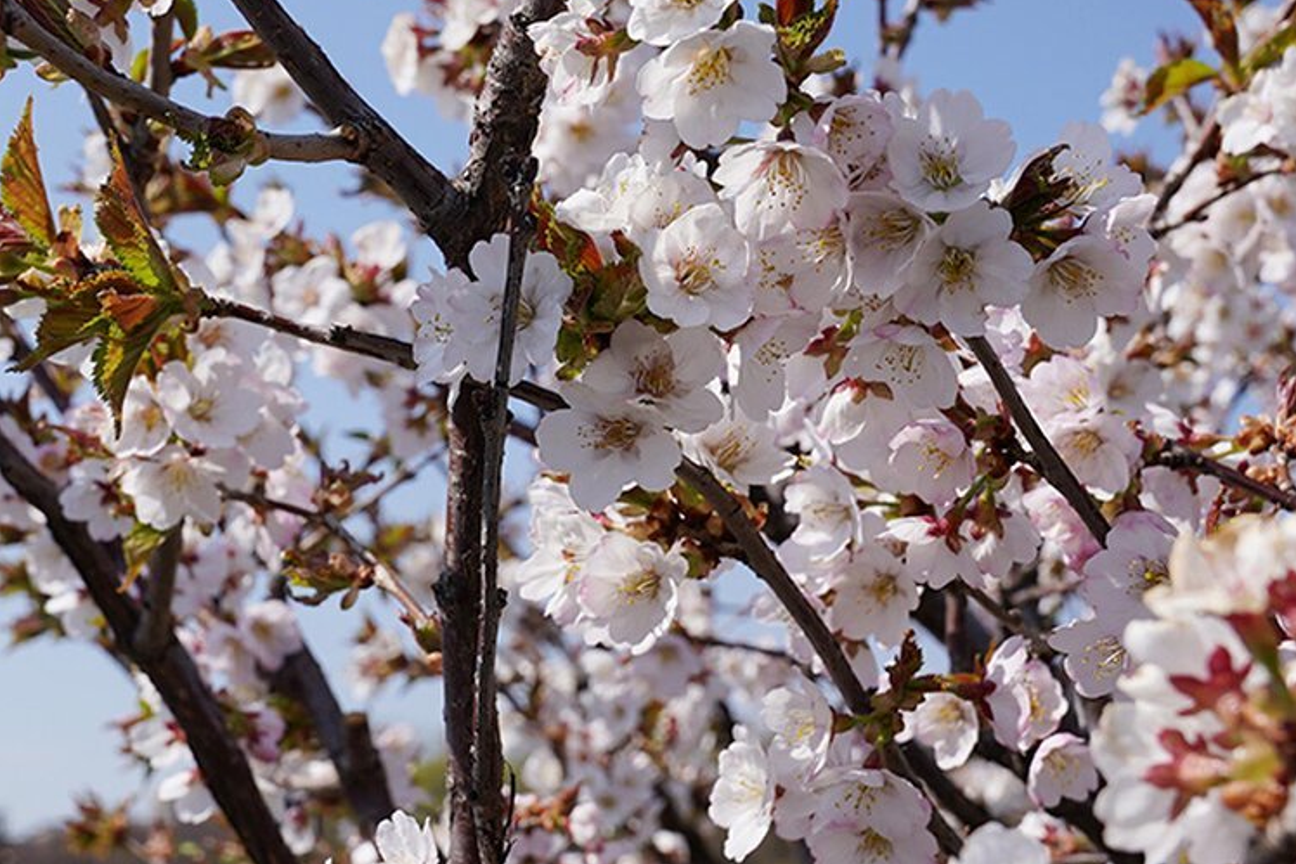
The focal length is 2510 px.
As for the surface at (1187, 795) and the thin twig @ (1038, 440), the farther away is the thin twig @ (1038, 440).
The camera is separated from the bare branch @ (293, 37) by 870 mm.
The surface at (981, 496) appears at a camera distance of 959 mm.
Between the surface at (912, 456) and the surface at (1270, 735), the greater distance from the camera belongs to the surface at (912, 456).
